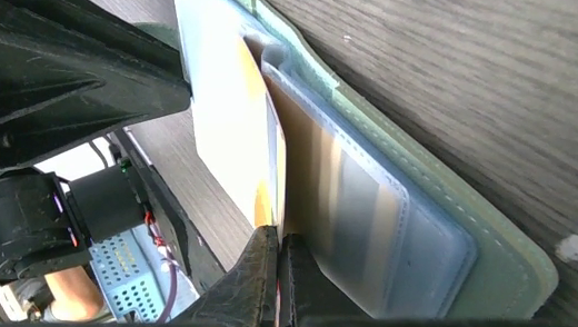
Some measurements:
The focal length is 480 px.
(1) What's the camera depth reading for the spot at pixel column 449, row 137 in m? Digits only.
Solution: 0.091
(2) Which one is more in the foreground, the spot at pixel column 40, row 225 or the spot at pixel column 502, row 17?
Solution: spot at pixel column 502, row 17
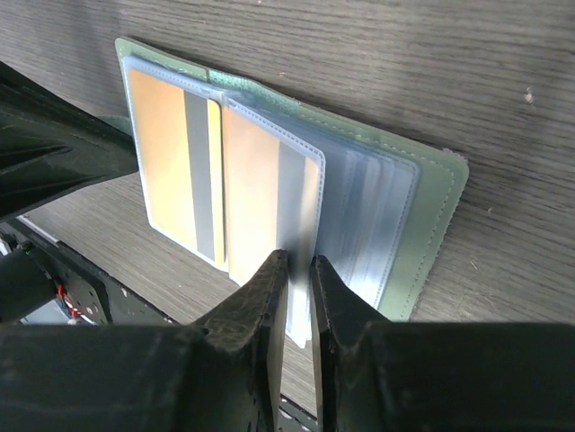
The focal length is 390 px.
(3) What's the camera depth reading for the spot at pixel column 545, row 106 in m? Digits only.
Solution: 0.093
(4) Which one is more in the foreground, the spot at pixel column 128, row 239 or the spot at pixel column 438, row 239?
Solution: spot at pixel column 438, row 239
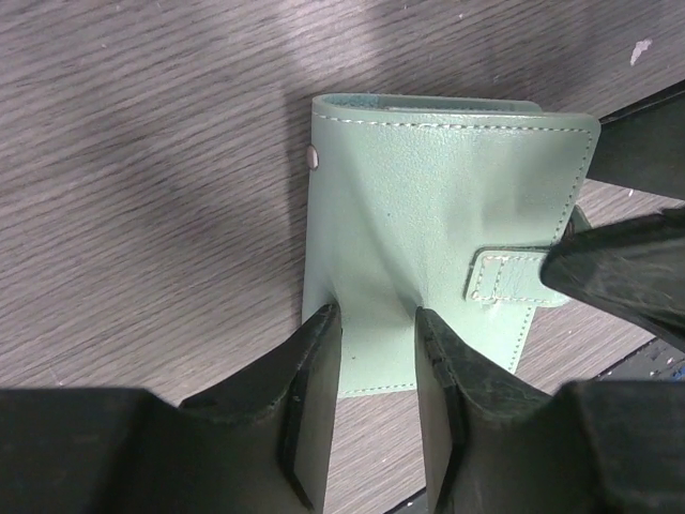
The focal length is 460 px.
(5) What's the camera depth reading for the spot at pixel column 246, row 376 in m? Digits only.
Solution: 0.090
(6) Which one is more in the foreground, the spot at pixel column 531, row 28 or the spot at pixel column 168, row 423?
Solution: spot at pixel column 168, row 423
